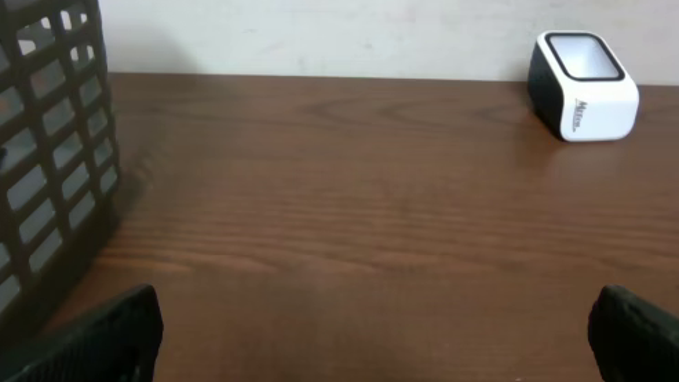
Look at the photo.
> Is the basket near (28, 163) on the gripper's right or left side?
left
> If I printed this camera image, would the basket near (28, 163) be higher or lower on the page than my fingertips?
higher
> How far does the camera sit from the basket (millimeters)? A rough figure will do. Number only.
213
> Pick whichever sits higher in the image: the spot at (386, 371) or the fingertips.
the fingertips
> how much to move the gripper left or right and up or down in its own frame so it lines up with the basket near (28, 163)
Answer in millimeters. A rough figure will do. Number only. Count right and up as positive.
-167, -27
